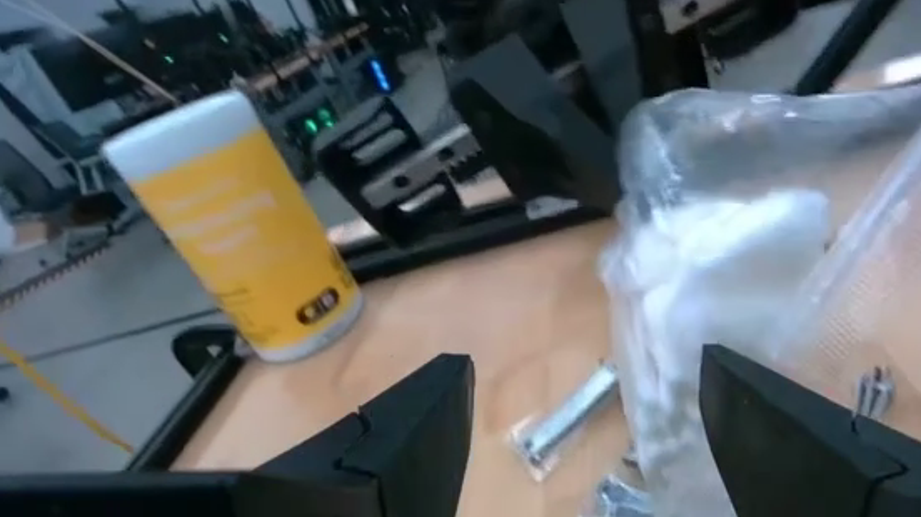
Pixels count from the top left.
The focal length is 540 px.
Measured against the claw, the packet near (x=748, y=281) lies right.
